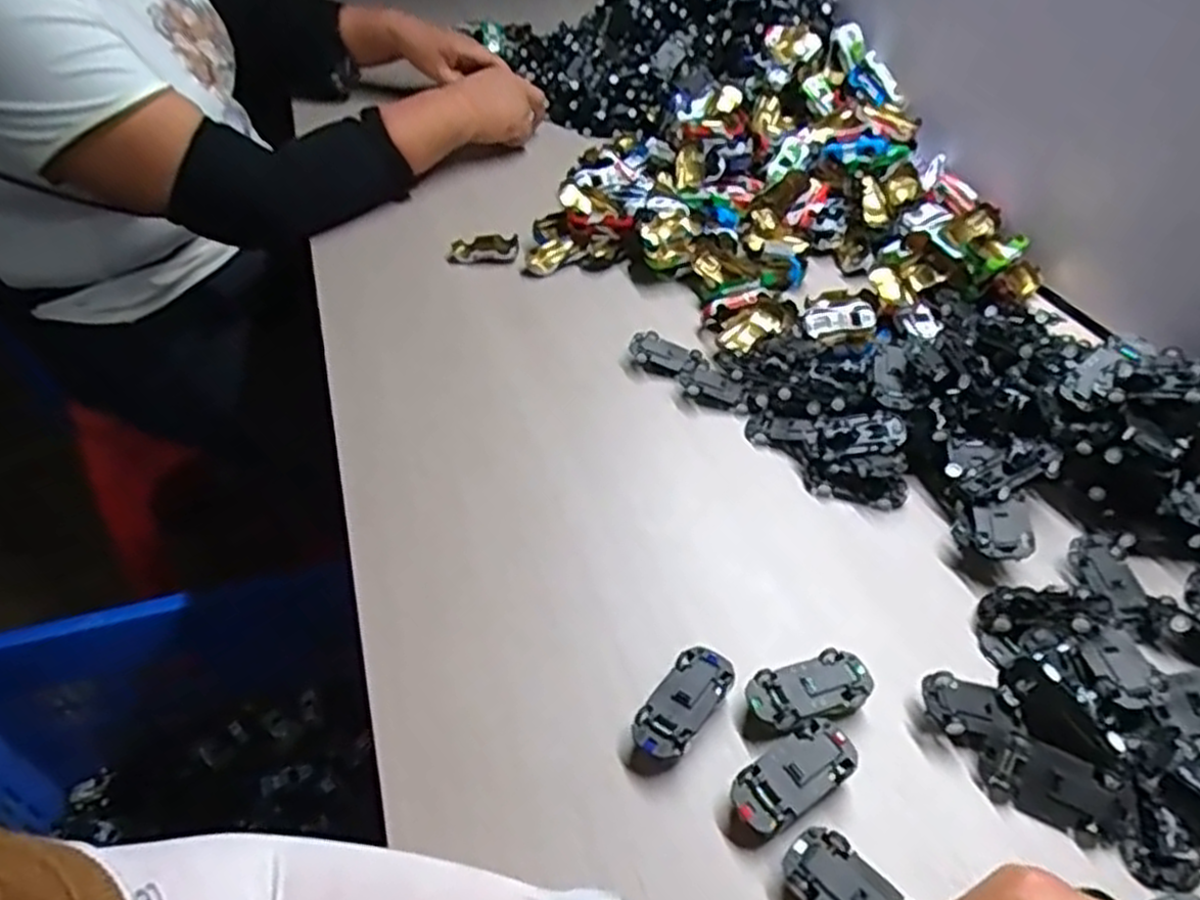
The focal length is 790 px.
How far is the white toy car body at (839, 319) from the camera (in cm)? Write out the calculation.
Endpoints: (802, 323), (877, 317)
Real span ≈ 6.0 cm
Apparent span = √((877 - 802)² + (323 - 317)²) = 75 px
Distance from the camera = focal length · real span / apparent span = 790 · 6.0 / 75 = 63.2 cm
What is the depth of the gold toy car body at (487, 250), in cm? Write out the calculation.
Endpoints: (449, 249), (519, 248)
Real span ≈ 6.7 cm
Apparent span = √((519 - 449)² + (249 - 248)²) = 70 px
Distance from the camera = focal length · real span / apparent span = 790 · 6.7 / 70 = 75.6 cm
